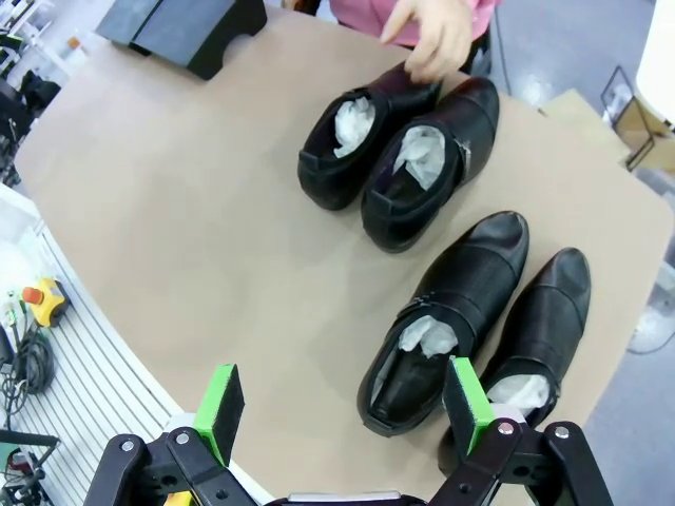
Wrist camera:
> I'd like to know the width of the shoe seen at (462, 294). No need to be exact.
3 inches.
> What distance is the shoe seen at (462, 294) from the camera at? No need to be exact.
13 inches.
